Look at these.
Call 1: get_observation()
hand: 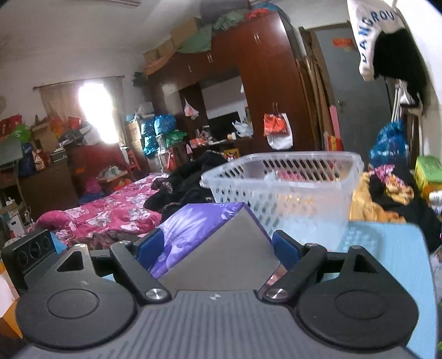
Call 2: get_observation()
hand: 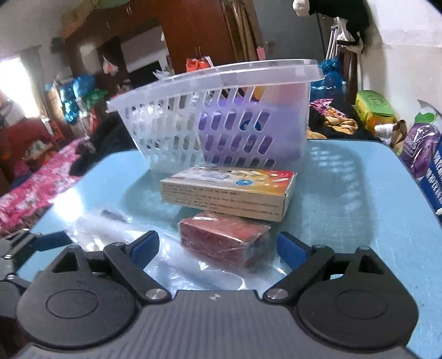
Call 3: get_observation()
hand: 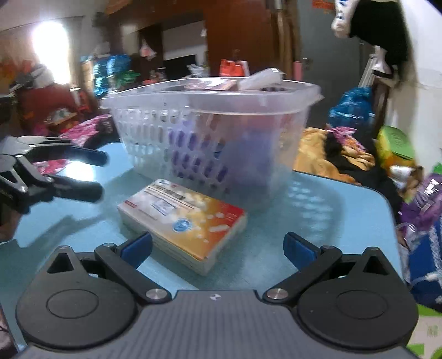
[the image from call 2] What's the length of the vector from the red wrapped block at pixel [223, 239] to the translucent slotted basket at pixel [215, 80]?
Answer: 0.13 meters
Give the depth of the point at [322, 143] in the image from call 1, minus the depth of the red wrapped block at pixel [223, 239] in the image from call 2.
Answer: 2.17 meters
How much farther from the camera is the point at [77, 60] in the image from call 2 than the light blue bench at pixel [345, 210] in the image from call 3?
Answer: 2.05 meters
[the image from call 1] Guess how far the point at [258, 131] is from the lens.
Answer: 2.53 meters
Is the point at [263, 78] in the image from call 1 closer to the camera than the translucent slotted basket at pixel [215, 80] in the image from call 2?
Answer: No
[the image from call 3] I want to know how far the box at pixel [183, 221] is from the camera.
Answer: 0.18 meters
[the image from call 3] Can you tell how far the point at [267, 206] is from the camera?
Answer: 0.23 meters
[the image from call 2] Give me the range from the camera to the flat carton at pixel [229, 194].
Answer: 0.15 meters
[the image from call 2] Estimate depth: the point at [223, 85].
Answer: 0.17 meters
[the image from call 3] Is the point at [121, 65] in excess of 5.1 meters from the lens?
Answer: No
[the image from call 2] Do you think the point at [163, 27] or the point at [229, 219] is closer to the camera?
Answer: The point at [229, 219]
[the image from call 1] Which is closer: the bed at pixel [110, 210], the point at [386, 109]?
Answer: The bed at pixel [110, 210]
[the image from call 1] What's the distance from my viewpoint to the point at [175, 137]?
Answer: 3.10 meters
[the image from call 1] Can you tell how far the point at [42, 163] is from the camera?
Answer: 2.02 meters
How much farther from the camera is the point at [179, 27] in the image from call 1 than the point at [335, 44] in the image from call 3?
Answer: 0.93 meters
